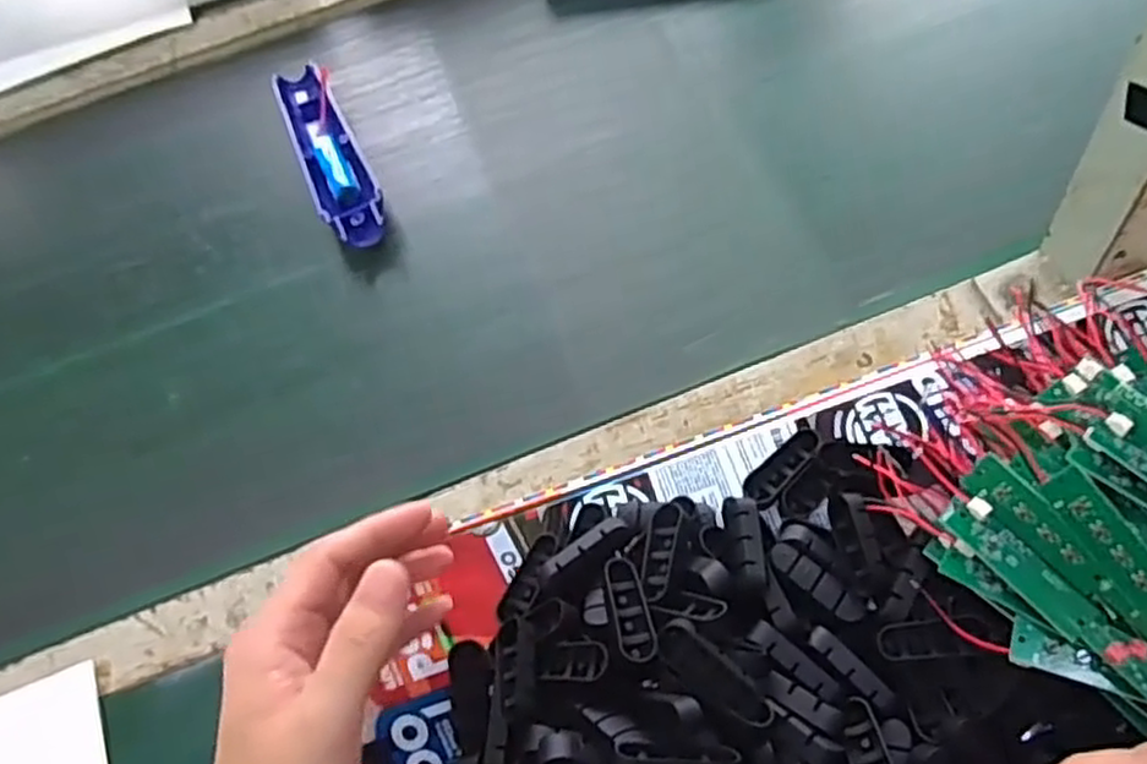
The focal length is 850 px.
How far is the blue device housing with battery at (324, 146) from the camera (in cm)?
55.1
